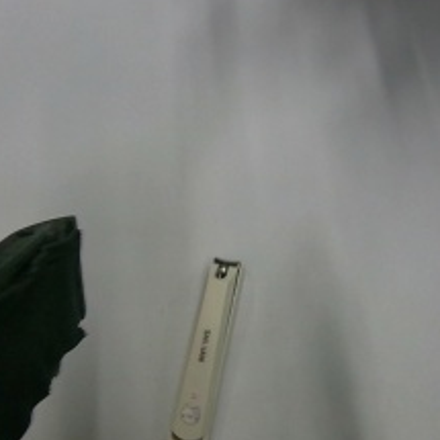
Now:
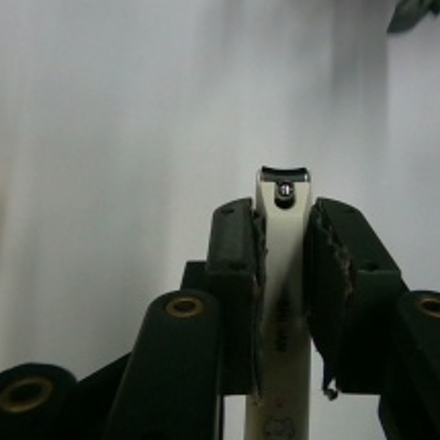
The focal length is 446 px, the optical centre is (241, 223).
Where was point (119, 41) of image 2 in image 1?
[78, 100]
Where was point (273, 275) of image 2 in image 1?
moved
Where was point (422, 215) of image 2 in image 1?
out of view
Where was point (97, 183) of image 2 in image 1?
hidden
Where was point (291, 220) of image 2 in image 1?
moved
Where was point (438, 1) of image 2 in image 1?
moved
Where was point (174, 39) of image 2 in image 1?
[152, 83]
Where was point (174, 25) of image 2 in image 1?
[150, 65]
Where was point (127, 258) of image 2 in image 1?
[114, 422]
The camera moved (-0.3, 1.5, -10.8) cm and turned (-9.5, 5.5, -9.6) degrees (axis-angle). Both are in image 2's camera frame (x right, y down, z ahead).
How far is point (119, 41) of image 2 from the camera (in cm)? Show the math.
Same point in image 1: (78, 100)
Lens distortion: small
Without the rotation = (78, 100) rotated by (9.5, -5.5, 9.6) degrees = (47, -24)
Shift in x = 47 - 119 = -72 px
Pixels from centre = 47 - 241 = -194 px
Depth = (focal length * move right - pixels from centre * move ahead) / shift = (446 * (-0.3) - (-194) * (-10.8)) / (-72) = (-133.8 - 2095.2) / (-72) = -2229 / (-72) = 31.0 cm
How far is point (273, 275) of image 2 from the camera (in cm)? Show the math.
Same point in image 1: it moved, so can't triangulate
Estimated depth ≈ 9.1 cm
